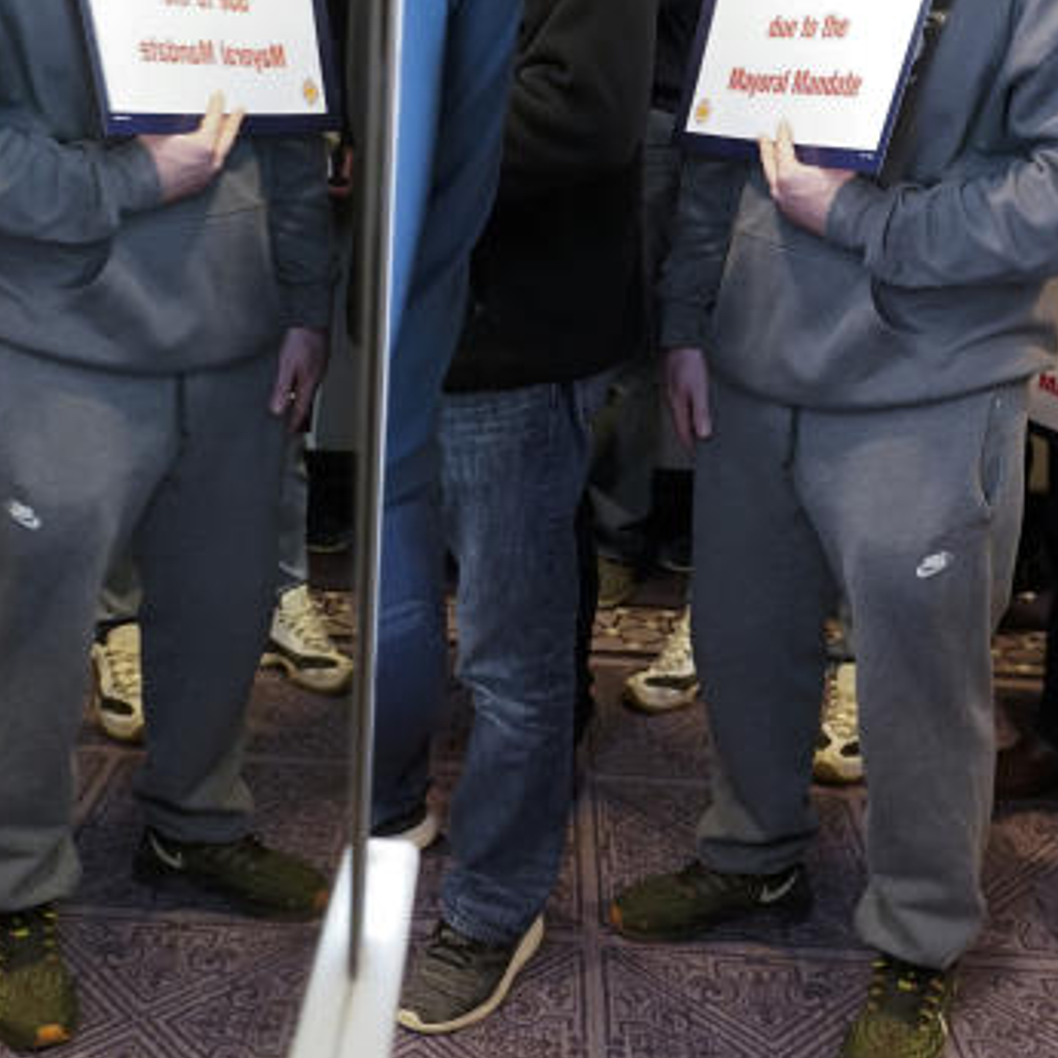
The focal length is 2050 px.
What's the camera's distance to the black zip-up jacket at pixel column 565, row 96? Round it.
It's 2.2 m away.

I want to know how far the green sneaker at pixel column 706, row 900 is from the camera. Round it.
2.7 m or so.

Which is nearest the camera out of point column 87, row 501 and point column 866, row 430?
That would be point column 87, row 501.

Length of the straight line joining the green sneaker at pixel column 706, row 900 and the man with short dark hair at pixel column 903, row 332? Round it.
My estimate is 0.9 m.

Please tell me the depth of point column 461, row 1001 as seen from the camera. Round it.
About 2.4 m from the camera.

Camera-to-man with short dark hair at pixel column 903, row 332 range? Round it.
Close to 2.3 m.

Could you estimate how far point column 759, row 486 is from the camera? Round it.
It's 2.4 m away.

